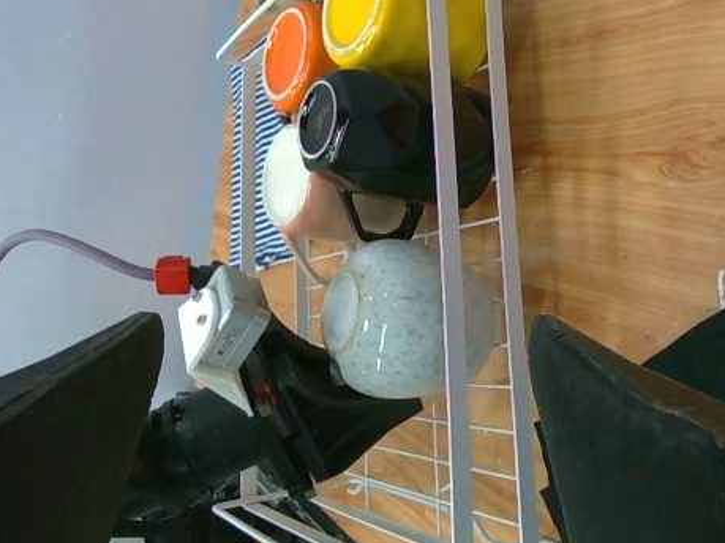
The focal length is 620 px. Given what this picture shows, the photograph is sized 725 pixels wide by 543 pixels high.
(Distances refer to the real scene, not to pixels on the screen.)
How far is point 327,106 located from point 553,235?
0.174 m

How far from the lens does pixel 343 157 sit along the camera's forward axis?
346mm

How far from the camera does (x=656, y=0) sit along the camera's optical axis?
1.156 feet

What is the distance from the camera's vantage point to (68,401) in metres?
0.105

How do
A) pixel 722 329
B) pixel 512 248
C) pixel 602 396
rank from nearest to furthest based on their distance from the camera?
pixel 602 396
pixel 722 329
pixel 512 248

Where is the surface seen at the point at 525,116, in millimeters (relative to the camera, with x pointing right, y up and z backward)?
(116, 111, -432)

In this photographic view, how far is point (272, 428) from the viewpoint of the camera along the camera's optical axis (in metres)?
0.356

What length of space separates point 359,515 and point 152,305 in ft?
1.848

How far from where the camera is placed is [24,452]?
9.2 centimetres

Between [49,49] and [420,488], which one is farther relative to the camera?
[49,49]

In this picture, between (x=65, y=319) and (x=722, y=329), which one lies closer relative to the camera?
(x=722, y=329)

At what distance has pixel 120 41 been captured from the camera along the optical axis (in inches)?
33.06

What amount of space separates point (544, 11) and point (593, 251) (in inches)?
6.87

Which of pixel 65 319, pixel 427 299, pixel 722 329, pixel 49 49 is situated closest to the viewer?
pixel 722 329

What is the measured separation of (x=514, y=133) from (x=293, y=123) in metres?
0.159

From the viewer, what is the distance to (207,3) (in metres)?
0.893

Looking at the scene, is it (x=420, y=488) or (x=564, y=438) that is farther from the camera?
(x=420, y=488)

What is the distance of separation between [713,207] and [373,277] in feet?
0.612

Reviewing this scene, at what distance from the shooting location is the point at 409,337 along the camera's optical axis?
1.138 ft

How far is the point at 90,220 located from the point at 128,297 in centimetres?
12.6

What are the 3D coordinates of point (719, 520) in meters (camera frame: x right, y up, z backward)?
(0.041, -0.028, -0.070)

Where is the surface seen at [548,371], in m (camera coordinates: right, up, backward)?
(0.040, -0.022, -0.133)

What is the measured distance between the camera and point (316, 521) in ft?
2.058
